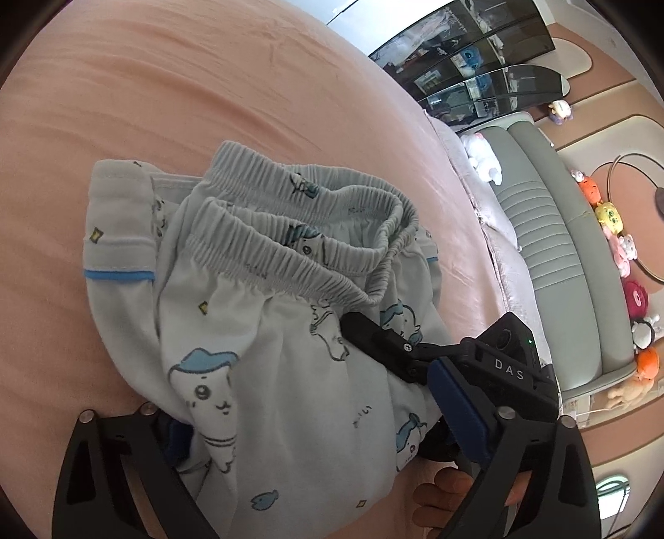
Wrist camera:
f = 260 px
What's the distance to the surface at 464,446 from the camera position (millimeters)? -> About 72 mm
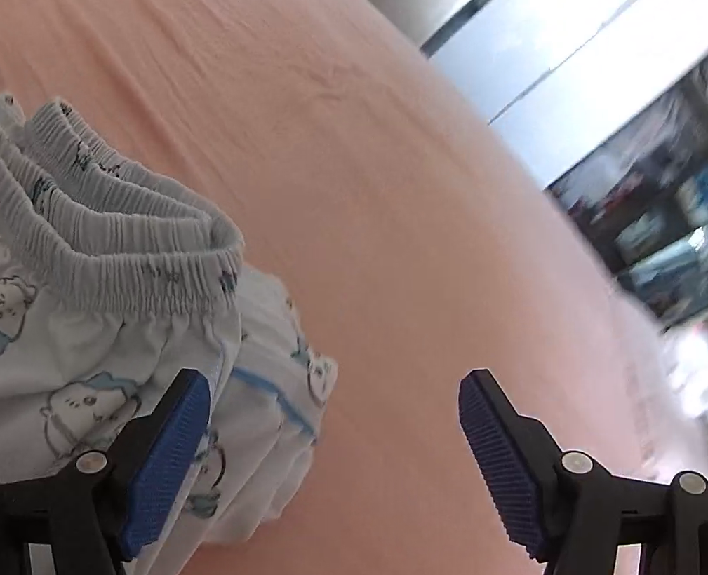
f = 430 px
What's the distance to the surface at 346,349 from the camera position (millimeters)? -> About 249 mm
